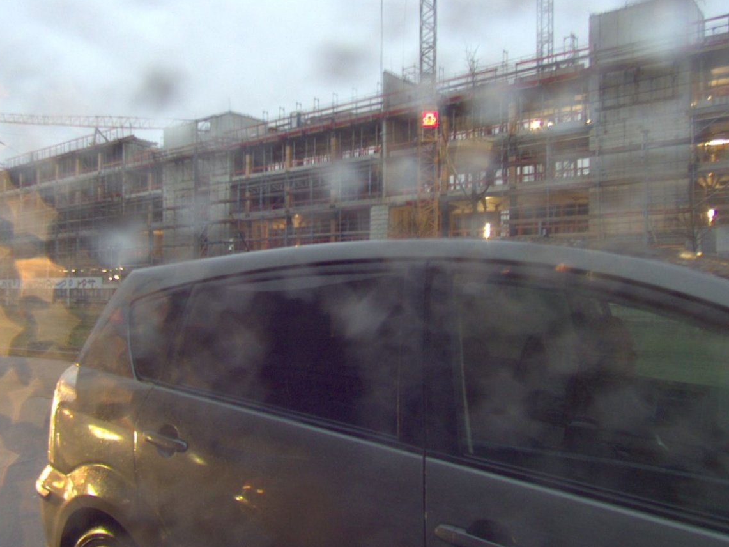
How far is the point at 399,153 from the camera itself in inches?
2092

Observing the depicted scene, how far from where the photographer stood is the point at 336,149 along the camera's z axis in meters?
57.2

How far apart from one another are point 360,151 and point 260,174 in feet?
55.0

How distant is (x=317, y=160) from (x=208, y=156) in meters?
14.1

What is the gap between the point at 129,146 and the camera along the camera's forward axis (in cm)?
7572

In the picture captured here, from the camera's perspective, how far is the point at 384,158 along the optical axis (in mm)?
53987

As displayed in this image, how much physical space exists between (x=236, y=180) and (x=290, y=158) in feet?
24.1

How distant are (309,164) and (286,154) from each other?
186 inches

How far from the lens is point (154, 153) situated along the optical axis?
233 ft

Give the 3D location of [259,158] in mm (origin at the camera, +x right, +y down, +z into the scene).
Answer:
(-11349, -12039, 67922)

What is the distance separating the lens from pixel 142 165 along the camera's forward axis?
73.1 metres

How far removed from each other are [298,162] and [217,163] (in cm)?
1123

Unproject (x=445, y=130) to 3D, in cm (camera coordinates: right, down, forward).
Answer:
(132, -233, 1098)

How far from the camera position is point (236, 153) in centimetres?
6426

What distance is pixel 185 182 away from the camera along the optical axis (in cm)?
6868

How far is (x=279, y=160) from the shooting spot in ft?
226

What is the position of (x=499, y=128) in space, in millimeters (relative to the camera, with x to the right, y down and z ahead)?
(2087, -2234, 10450)
